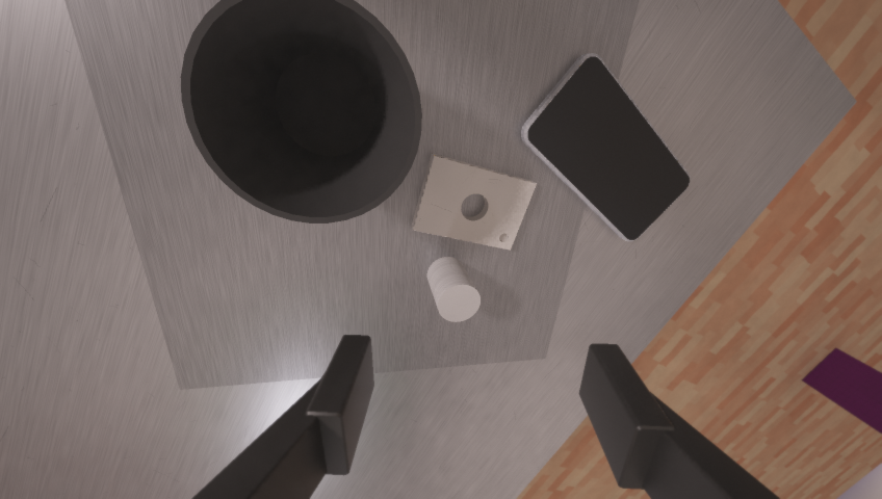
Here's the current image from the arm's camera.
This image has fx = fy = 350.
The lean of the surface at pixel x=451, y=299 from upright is 90 deg.
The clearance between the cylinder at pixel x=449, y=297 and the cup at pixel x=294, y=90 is 8.9 cm.
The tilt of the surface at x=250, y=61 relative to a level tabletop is 80 deg.
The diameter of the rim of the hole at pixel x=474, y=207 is 2.0 cm.
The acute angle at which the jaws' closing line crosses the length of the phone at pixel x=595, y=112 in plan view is 39 deg.
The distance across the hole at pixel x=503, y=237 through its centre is 0.7 cm.
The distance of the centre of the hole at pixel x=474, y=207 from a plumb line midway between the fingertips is 4.3 cm.
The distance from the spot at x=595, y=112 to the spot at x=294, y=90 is 19.4 cm.
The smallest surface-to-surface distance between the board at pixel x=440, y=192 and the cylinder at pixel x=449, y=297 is 1.8 cm.
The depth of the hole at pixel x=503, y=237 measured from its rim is 0.4 cm.
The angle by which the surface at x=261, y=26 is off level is 80 deg.
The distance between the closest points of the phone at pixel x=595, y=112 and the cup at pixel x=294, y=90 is 9.4 cm.
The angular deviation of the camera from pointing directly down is 28 deg.
